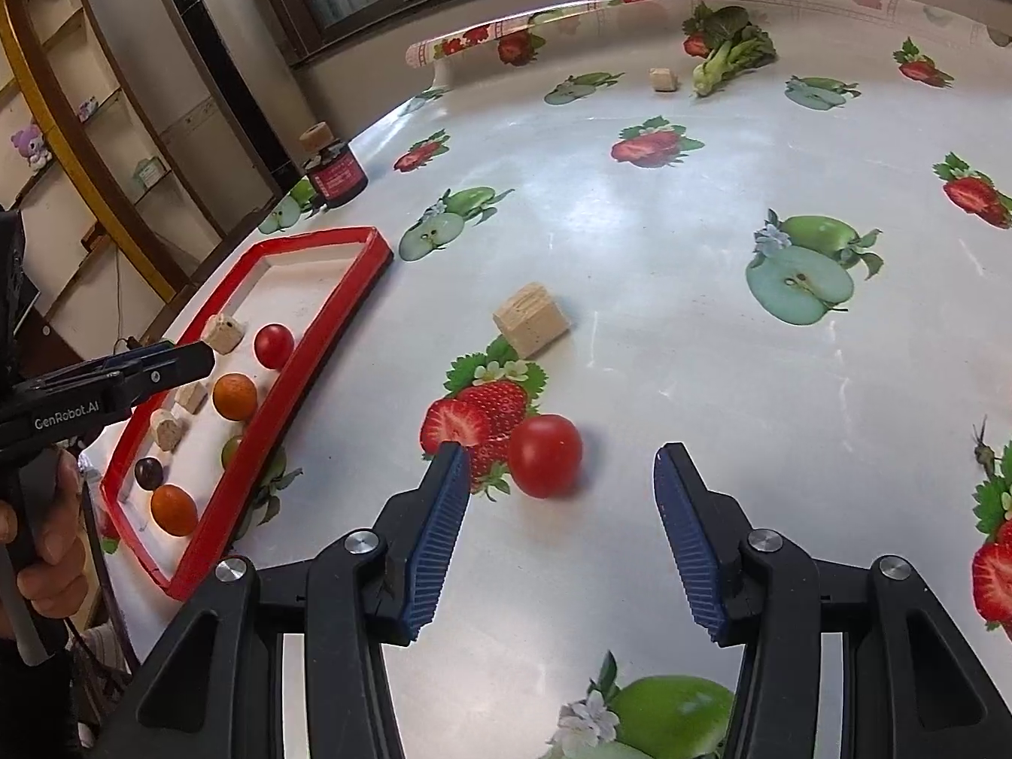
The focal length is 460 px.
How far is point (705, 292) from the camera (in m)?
0.236
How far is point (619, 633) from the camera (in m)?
0.144
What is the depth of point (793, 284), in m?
0.223
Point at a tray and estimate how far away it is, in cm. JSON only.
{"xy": [293, 282], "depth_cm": 37.2}
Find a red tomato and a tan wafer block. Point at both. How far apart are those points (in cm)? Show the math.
Red tomato: at (545, 445), depth ~ 17.6 cm
Tan wafer block: at (528, 320), depth ~ 22.8 cm
Gap in the image plane ~ 5.1 cm
Depth gap = 22.8 - 17.6 = 5.2 cm
Straight-line distance = sqrt(gap in the image plane**2 + depth gap**2) = sqrt(5.1**2 + 5.2**2) = 7.3 cm
